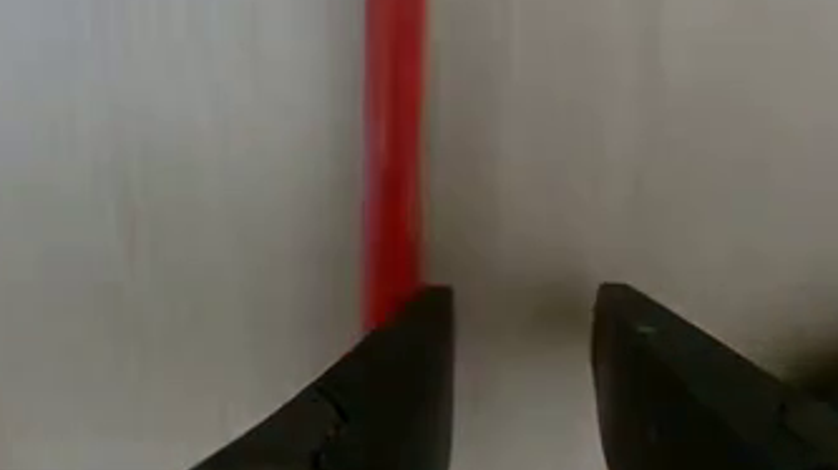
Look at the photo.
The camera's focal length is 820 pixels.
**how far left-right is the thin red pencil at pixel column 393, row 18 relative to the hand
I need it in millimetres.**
left: 18

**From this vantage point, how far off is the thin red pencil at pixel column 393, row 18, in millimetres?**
106

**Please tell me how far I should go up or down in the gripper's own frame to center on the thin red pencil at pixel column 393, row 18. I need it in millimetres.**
up: 39

